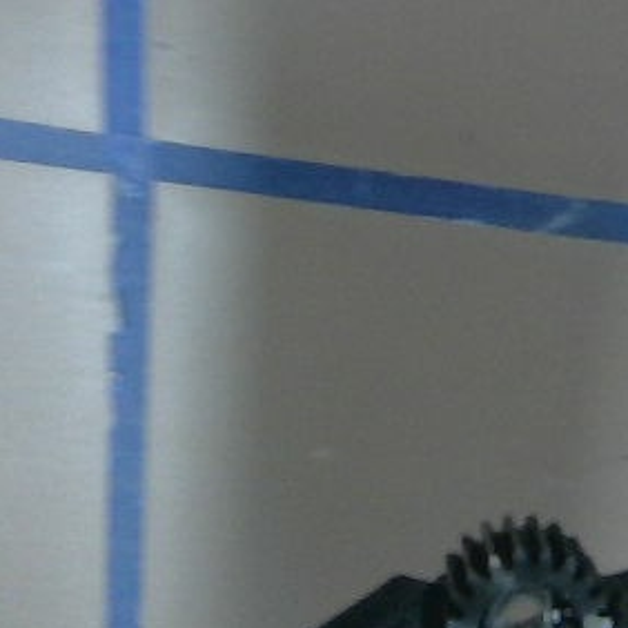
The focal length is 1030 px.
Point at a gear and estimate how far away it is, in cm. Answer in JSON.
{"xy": [528, 617], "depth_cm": 13.1}
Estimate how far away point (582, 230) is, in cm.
24.4
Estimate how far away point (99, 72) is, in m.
0.236
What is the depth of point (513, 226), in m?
0.244
